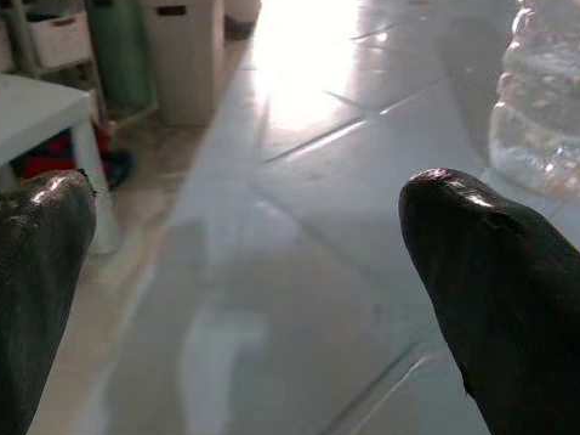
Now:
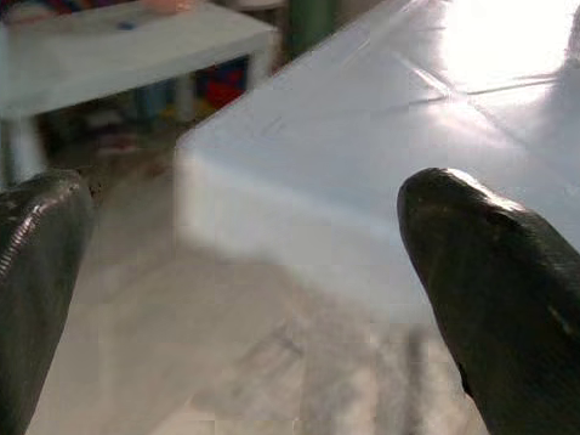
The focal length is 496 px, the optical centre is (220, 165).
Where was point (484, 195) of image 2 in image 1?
on the gripper
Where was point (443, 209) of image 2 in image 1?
on the gripper
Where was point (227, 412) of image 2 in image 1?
out of view
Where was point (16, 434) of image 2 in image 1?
on the gripper
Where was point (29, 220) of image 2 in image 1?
on the gripper
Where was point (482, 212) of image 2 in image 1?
on the gripper
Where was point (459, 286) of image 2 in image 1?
on the gripper
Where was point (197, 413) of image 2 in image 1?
out of view
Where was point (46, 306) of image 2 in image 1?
on the gripper
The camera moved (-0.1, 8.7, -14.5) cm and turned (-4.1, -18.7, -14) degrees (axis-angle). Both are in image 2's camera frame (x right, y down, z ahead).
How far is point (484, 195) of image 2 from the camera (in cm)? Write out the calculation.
Same point in image 1: it moves with the camera, so can't triangulate
Depth by eye ≈ 8.1 cm
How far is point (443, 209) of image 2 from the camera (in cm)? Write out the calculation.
Same point in image 1: it moves with the camera, so can't triangulate
Depth by eye ≈ 8.7 cm
